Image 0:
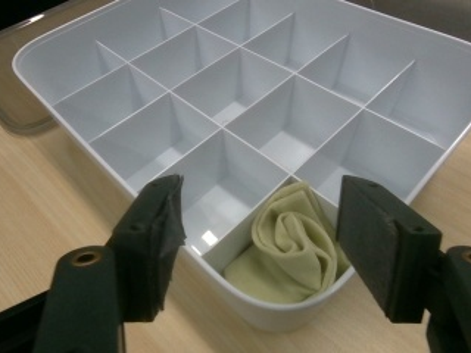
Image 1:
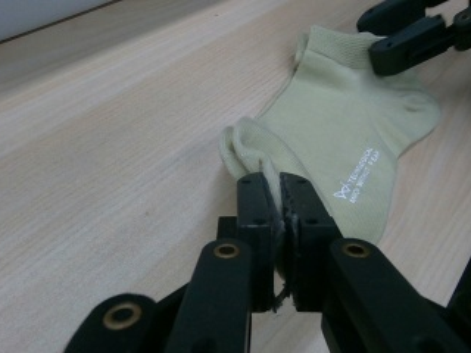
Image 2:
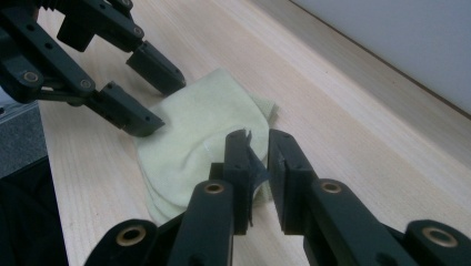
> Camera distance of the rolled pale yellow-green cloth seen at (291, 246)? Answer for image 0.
approx. 17.0 centimetres
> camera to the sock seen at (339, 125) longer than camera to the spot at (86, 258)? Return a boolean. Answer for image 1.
true
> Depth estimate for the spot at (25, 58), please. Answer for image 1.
approx. 16.7 centimetres
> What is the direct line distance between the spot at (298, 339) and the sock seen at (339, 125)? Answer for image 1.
approx. 11.4 centimetres
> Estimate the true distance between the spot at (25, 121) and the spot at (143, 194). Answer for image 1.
approx. 6.6 centimetres
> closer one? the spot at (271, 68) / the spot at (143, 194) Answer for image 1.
the spot at (143, 194)
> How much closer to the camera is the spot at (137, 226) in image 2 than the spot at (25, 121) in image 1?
9.5 centimetres
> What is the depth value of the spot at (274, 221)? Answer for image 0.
approx. 19.2 centimetres
